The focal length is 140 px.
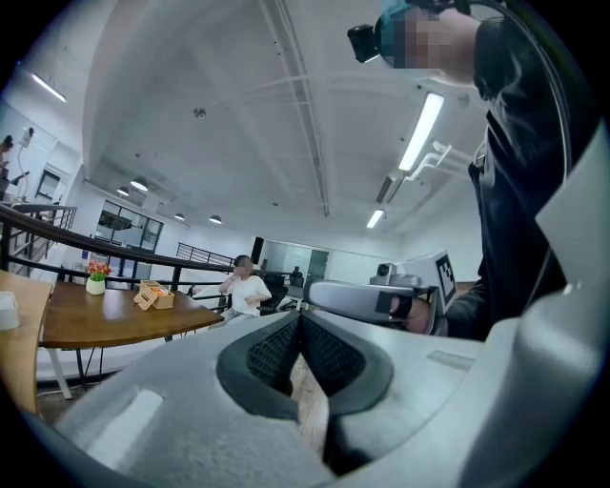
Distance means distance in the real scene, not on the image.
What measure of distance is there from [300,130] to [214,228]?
21.396 ft

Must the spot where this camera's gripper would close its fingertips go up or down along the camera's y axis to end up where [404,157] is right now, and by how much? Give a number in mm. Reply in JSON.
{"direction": "up", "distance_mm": 1255}

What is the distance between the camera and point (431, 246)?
10.222 ft

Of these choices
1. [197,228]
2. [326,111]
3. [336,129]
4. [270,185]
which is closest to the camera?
[326,111]

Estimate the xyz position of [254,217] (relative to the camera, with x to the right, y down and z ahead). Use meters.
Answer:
(-2.214, -1.106, 6.382)

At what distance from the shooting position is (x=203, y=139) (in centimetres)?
274.2

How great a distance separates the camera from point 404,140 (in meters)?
1.841

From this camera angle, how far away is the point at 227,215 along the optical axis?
672.0cm

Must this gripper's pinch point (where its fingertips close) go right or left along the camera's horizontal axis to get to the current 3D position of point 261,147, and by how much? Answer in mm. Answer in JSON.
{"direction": "left", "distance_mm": 957}

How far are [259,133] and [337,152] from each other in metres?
1.715

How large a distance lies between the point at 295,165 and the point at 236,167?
1.858 meters

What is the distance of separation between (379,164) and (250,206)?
562.1 centimetres

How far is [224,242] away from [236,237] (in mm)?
747

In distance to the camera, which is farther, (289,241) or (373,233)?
(289,241)

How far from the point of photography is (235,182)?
469.0 centimetres

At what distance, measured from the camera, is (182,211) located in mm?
6596

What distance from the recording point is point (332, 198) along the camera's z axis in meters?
4.334

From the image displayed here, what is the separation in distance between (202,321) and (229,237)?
259.13 inches

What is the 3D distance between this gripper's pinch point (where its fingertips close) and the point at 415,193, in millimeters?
3178

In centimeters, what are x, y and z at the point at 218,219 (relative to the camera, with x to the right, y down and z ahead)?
(-342.2, -90.8, 539.2)

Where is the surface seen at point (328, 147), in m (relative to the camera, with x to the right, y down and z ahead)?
(0.506, -1.825, 2.456)

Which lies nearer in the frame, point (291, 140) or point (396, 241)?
point (291, 140)

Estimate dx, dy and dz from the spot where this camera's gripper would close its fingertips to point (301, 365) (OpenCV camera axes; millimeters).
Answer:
(-14, 1615, 1470)

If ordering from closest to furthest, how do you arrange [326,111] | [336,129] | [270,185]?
[326,111] → [336,129] → [270,185]

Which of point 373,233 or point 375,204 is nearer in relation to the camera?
point 375,204

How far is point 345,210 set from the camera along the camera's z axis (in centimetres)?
503.6

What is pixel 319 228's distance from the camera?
5700mm
